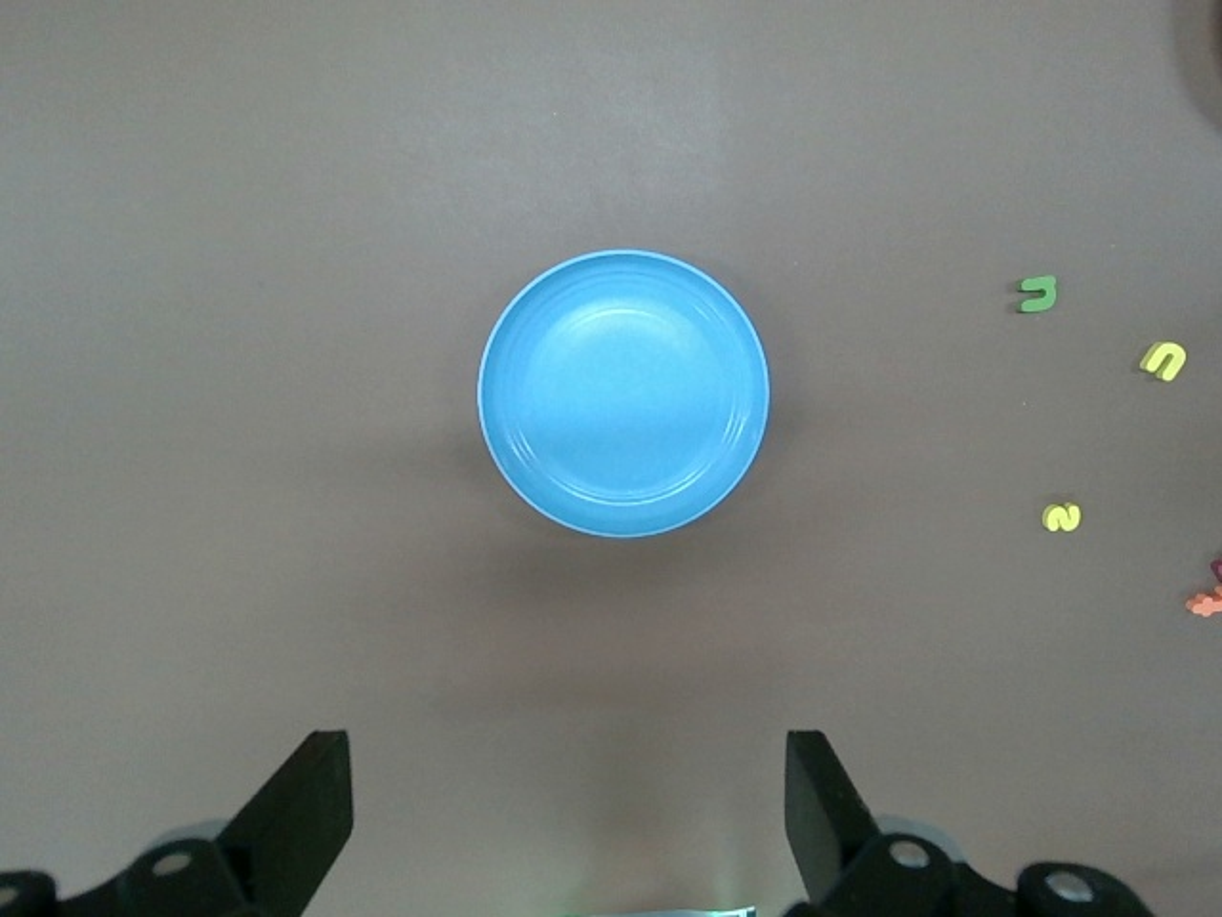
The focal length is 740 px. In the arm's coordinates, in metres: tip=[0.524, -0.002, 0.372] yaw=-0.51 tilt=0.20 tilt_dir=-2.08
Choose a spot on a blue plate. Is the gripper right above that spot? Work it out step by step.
Blue plate: pixel (621, 394)
Where the gripper would land: (600, 405)
Offset right in the image ≈ 0.015 m
Offset up in the image ≈ 0.008 m
Image right, in the arm's axes = (cos(yaw), sin(yaw)) = (cos(-0.51), sin(-0.51)) = (0.873, -0.488)
Image up, in the arm's axes = (-sin(yaw), cos(yaw)) = (0.488, 0.873)
Move = offset right × image right + offset up × image up = 0.015 × (0.873, -0.488) + 0.008 × (0.488, 0.873) = (0.017, 0.000) m
New position = tip + move = (0.524, -0.002) + (0.017, 0.000) = (0.541, -0.002) m
Distance to move = √(0.017² + 0.000²) = 0.017 m
Lined up (within 0.02 m)? 0.017 < 0.02, so yes
